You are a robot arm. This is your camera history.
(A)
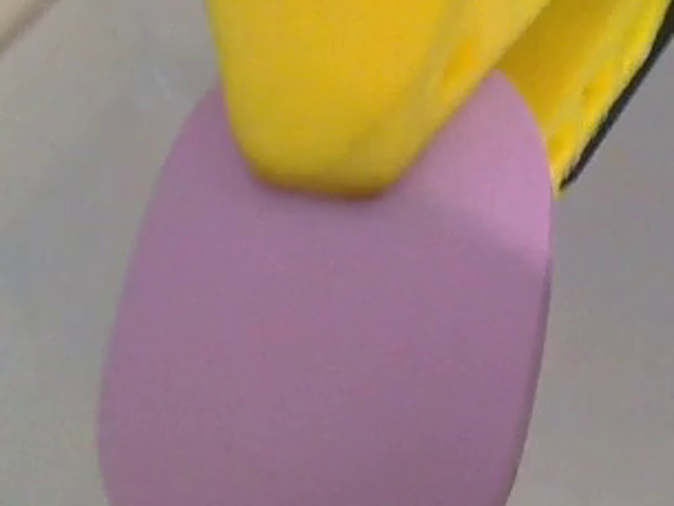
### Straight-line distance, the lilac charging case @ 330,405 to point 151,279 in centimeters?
2.0 centimeters

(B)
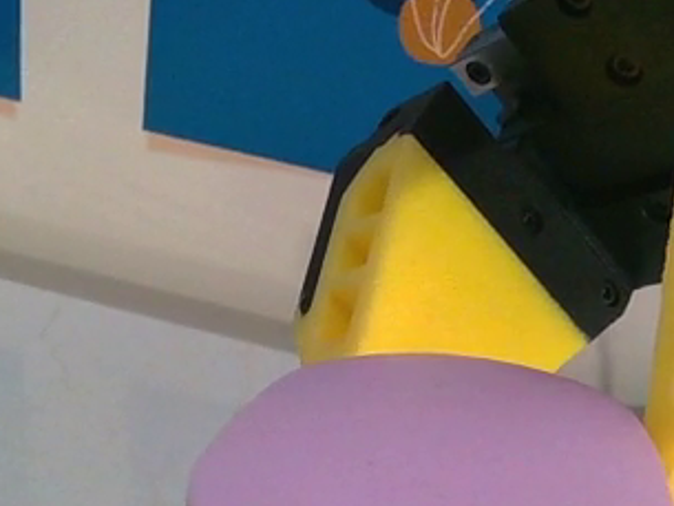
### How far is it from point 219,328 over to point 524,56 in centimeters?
62.8 centimeters

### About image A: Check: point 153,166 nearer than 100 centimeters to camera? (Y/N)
Y

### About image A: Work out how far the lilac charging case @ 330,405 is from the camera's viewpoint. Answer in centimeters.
7.4 centimeters

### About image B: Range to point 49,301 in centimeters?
71.6 centimeters

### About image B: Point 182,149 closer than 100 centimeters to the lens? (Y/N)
Y

